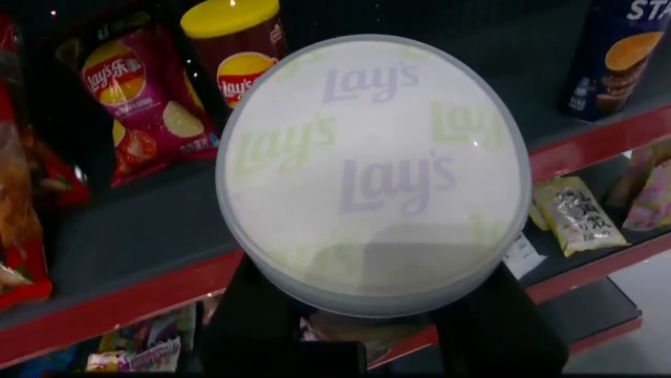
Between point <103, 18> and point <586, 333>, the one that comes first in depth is point <103, 18>.
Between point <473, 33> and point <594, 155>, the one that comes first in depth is point <594, 155>.
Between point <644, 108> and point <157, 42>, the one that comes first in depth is point <644, 108>.
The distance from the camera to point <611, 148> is 38.0cm.
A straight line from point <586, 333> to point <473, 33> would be 91.5cm long.
